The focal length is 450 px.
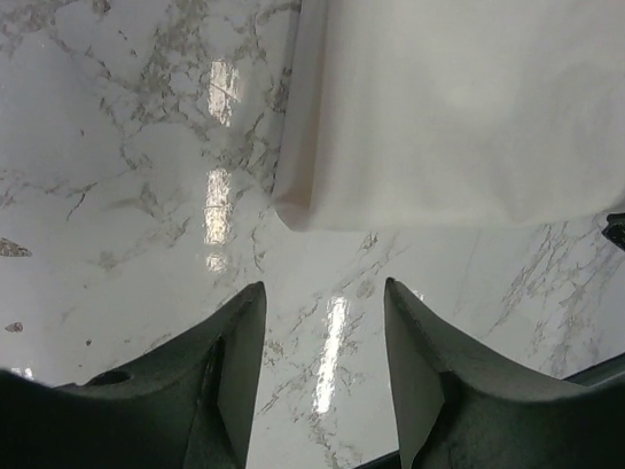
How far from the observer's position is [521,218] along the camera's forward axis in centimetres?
25.3

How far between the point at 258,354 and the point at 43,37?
11.5 cm

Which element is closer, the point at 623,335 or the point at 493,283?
the point at 493,283

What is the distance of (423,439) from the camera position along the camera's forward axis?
89mm

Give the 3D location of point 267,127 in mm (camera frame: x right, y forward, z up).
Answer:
(-18, 182, 43)

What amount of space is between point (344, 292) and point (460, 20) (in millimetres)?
143

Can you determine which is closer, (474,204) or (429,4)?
(429,4)

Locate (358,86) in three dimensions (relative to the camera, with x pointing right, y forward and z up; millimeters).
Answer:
(17, 167, 55)

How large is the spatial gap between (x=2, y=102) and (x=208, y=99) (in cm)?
6.3

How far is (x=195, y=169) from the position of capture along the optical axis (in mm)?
176

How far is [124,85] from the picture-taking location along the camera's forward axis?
0.499 feet

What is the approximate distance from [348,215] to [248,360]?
0.080m

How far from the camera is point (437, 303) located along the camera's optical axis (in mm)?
289

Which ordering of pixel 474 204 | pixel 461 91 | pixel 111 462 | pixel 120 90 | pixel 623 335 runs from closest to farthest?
pixel 111 462, pixel 120 90, pixel 461 91, pixel 474 204, pixel 623 335

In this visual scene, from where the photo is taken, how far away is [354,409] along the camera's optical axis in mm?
302

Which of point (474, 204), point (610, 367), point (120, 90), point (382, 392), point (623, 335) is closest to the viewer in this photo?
point (120, 90)

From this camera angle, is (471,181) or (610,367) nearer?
(471,181)

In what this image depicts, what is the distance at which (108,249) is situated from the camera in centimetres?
17.5

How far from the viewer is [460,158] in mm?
214

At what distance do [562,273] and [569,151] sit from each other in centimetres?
13.7

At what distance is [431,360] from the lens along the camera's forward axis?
8.4 centimetres

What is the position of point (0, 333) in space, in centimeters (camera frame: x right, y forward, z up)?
(-11.7, 17.1, -3.7)
